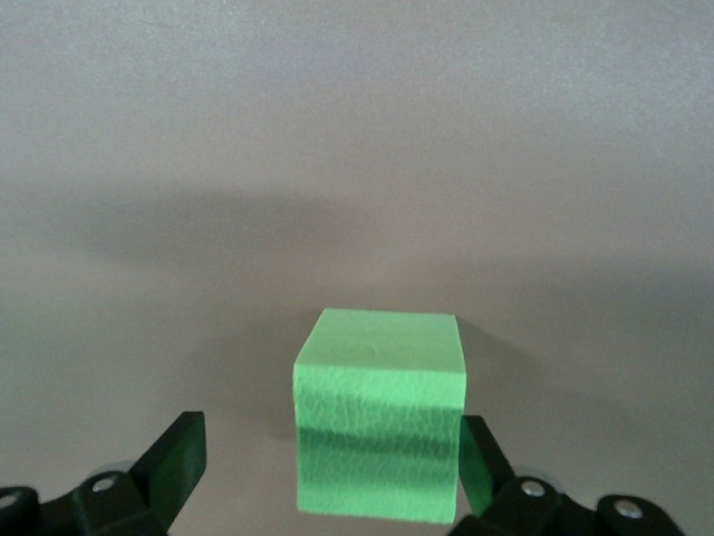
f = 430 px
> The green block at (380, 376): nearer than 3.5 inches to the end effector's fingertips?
yes
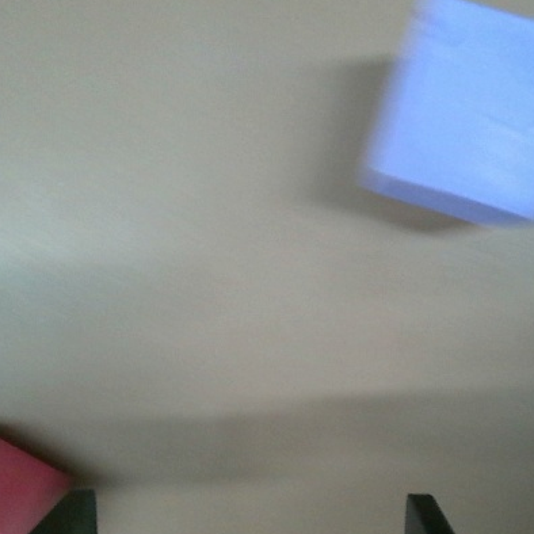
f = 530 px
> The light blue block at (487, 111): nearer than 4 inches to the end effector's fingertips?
no
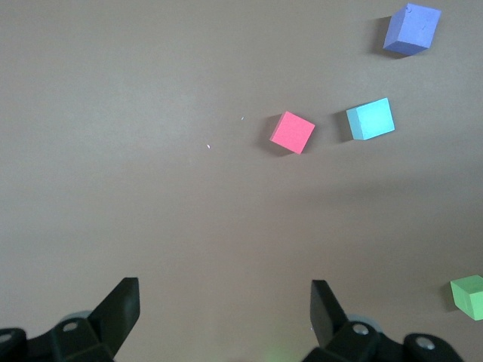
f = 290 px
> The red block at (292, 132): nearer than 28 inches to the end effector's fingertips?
yes
